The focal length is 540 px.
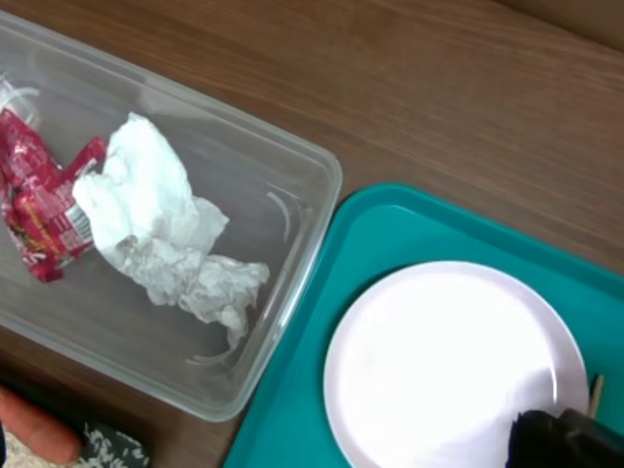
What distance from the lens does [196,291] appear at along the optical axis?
39.5 centimetres

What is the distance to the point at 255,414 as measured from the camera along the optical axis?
41.1 centimetres

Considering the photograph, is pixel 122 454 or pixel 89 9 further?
pixel 89 9

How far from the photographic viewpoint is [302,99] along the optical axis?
0.462 m

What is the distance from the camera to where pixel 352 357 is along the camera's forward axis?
1.383 ft

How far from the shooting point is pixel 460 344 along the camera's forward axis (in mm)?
434

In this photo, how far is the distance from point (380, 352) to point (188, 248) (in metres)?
0.171

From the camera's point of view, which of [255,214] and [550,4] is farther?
[550,4]

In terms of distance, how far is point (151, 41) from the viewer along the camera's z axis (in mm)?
460

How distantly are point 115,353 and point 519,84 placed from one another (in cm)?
40.7

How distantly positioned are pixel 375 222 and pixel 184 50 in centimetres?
22.3

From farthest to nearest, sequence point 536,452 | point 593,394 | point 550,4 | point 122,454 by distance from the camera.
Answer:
1. point 550,4
2. point 593,394
3. point 122,454
4. point 536,452

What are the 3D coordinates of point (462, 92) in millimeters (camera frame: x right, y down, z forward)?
(127, -121, 473)

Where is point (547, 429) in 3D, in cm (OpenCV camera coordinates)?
(3.8, 3.1, 8.9)

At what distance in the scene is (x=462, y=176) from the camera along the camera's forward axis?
1.513ft

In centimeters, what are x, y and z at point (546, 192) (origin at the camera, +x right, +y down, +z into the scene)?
(19.3, -3.4, 46.4)

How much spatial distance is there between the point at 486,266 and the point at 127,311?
28.8 centimetres

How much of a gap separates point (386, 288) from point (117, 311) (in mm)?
216

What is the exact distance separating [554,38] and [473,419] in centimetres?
33.1

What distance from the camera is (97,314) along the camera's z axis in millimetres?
415

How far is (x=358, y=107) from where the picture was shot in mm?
464

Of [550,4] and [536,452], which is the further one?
[550,4]

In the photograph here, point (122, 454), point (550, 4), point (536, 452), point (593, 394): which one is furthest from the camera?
point (550, 4)
